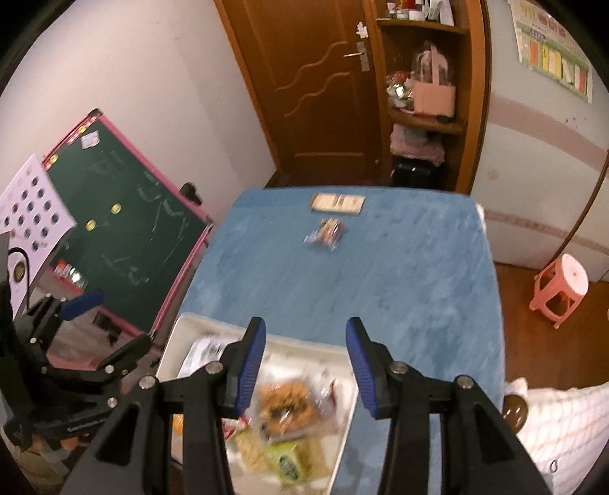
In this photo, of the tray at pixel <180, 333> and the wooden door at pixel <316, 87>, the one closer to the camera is the tray.
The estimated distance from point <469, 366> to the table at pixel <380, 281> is 228 mm.
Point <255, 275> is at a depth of 486 mm.
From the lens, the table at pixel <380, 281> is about 412 mm away.
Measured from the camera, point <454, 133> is 646 mm away.
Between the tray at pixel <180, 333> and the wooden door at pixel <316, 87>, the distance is 1484 mm.
